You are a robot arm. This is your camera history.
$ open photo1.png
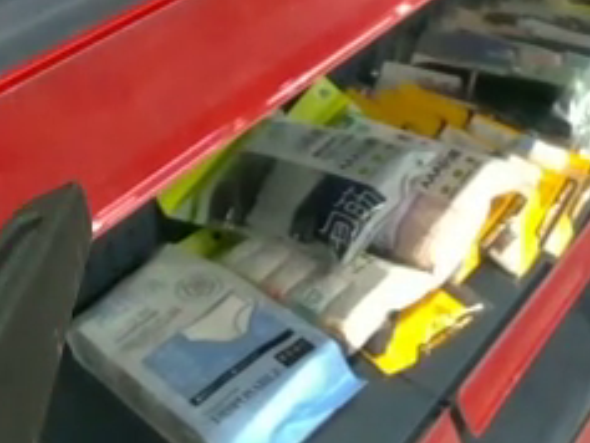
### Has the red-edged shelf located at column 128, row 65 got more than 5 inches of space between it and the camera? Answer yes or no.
Yes

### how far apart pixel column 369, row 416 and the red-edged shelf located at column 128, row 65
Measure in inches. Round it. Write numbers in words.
Eighteen inches

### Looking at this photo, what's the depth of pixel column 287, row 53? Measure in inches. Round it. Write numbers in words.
Nine inches

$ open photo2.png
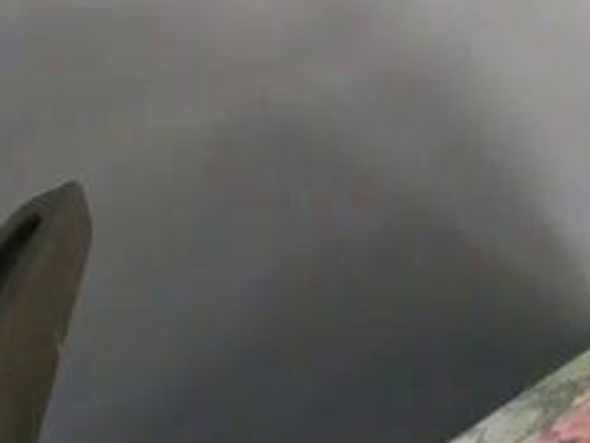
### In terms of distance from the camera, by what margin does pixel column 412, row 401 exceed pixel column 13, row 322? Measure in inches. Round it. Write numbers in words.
Three inches

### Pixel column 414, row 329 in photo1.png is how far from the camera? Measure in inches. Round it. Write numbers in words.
Twenty-five inches

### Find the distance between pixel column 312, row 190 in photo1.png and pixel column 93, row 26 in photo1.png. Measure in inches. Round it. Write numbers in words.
Nineteen inches

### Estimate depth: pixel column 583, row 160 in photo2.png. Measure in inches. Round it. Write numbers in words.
Seven inches

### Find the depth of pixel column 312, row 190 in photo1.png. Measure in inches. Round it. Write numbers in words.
Twenty-six inches

